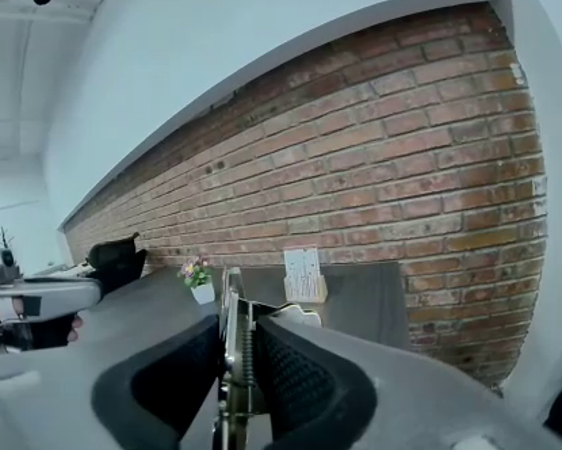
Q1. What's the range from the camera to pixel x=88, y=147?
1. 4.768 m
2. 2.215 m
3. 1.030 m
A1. 3. 1.030 m

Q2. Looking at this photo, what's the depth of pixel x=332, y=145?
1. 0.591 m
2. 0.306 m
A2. 1. 0.591 m

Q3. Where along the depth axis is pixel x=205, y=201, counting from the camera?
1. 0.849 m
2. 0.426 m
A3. 1. 0.849 m

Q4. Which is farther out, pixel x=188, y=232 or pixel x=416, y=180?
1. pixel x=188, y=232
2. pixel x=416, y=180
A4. 1. pixel x=188, y=232

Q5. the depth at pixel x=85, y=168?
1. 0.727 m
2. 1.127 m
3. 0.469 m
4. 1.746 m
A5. 2. 1.127 m

